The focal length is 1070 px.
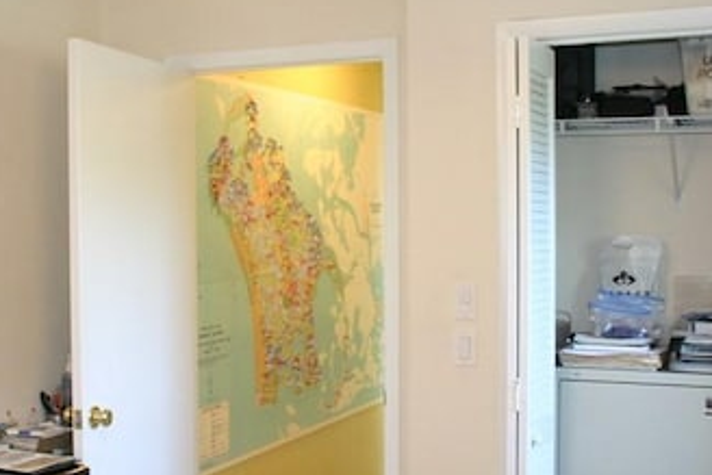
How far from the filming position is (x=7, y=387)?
334 centimetres

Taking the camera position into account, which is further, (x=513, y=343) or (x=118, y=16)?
(x=118, y=16)

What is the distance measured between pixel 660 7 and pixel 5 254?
2.11 meters

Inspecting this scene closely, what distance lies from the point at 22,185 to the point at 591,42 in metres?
1.83

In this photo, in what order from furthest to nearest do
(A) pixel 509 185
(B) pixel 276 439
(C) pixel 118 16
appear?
(B) pixel 276 439, (C) pixel 118 16, (A) pixel 509 185

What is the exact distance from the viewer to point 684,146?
3885 millimetres

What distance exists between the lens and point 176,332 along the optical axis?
369 cm

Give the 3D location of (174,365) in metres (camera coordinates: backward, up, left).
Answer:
(-3.67, -0.45, 0.63)

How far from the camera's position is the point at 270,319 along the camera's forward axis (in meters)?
4.61

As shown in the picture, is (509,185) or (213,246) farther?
(213,246)

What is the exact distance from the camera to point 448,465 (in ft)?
11.0

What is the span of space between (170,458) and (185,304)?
541 mm

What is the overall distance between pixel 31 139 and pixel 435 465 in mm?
1686

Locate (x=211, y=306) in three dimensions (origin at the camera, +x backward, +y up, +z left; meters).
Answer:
(-4.20, -0.28, 0.57)

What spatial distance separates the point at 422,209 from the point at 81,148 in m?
1.07

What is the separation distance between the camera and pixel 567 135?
397 cm

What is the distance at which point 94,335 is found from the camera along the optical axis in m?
3.20

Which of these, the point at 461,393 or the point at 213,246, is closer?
the point at 461,393

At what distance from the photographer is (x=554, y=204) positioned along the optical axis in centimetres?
379

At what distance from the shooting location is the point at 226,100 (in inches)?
167

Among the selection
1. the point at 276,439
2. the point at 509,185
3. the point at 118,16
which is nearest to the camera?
the point at 509,185

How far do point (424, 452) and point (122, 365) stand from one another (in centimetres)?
100

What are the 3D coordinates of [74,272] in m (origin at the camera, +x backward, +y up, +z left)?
(-3.11, -0.10, 0.84)
